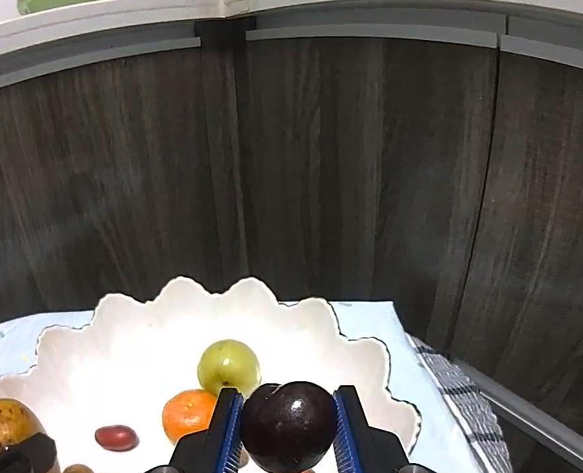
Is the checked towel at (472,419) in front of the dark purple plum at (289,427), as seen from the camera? No
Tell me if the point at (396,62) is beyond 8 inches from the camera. Yes
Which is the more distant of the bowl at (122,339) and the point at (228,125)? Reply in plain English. The point at (228,125) is farther.
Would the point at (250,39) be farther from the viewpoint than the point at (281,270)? No
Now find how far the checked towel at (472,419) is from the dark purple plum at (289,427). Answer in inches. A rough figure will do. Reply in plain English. About 10 inches, straight-line.
